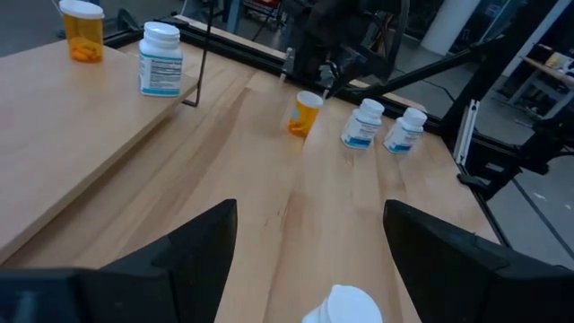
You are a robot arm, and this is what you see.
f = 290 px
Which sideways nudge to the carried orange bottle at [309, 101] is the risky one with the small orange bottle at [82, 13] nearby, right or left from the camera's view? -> left
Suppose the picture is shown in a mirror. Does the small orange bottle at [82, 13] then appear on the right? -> yes
